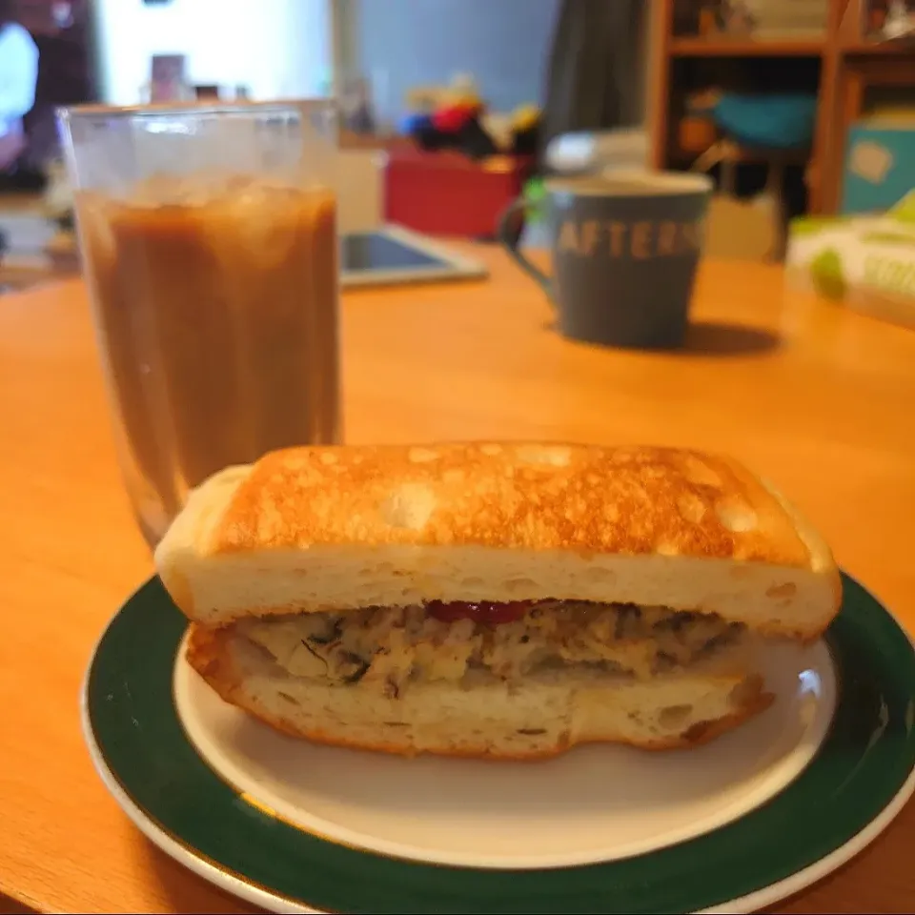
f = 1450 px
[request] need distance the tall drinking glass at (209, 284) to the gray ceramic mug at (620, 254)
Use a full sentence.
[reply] Measured in 3D, the distance from the tall drinking glass at (209, 284) to the gray ceramic mug at (620, 254) is 23.9 centimetres.
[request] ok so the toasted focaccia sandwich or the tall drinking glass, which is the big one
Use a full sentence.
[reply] Size-wise, of the toasted focaccia sandwich and the tall drinking glass, the bigger one is the toasted focaccia sandwich.
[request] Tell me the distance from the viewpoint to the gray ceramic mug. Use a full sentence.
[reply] Judging by eye, the gray ceramic mug is 61.9 centimetres from the camera.
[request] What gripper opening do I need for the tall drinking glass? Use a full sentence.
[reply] The breadth of the tall drinking glass is about 7.4 centimetres.
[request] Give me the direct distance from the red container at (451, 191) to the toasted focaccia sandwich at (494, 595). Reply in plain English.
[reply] Straight-line distance, the red container at (451, 191) to the toasted focaccia sandwich at (494, 595): 149.2 centimetres.
